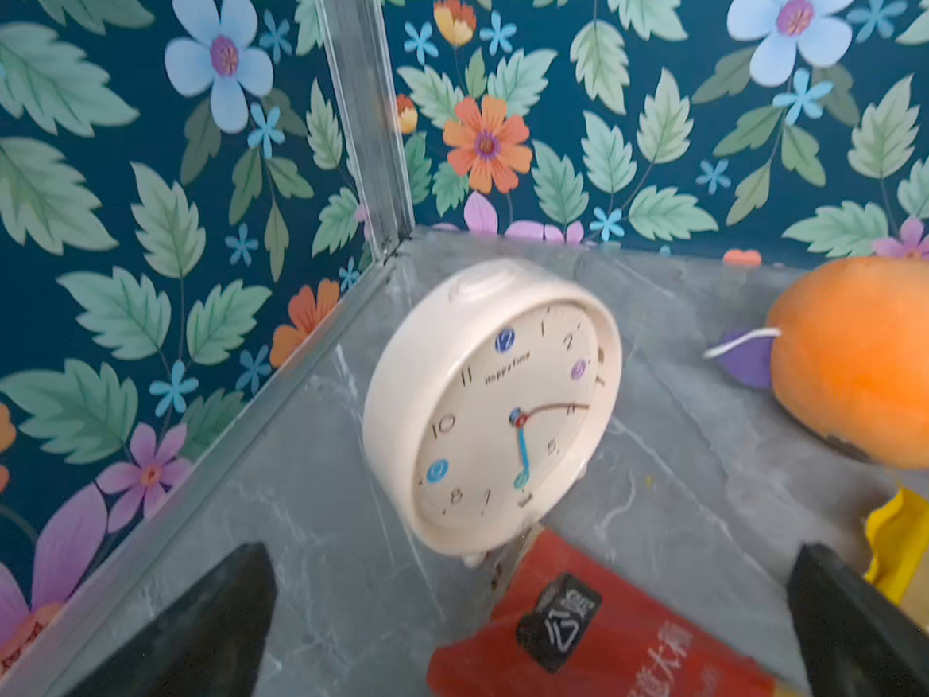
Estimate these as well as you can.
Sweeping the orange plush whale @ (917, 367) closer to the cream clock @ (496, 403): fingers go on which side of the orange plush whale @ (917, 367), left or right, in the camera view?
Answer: Right.
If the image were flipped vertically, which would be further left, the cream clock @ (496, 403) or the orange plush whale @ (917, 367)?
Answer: The cream clock.
